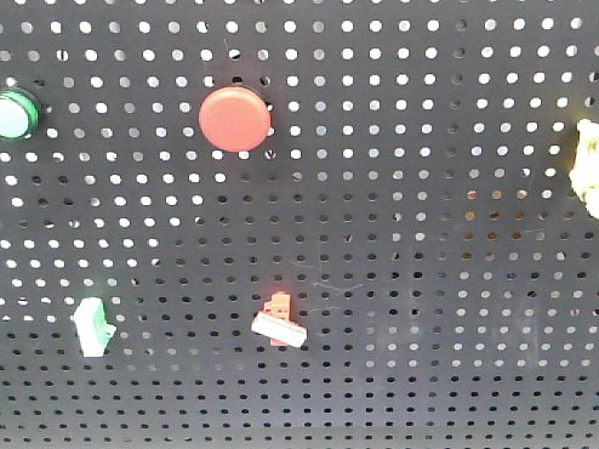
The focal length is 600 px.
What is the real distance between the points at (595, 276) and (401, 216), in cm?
14.3
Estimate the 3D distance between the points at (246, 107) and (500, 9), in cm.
14.9
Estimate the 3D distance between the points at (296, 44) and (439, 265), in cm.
17.7
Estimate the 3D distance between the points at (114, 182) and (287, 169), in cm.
10.8
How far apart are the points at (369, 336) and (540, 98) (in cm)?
20.7
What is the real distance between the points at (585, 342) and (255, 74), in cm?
30.3
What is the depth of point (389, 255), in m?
0.399
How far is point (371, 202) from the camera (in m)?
0.381
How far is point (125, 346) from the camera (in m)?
0.430
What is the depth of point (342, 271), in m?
0.405
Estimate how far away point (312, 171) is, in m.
0.370
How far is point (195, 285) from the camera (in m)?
0.406
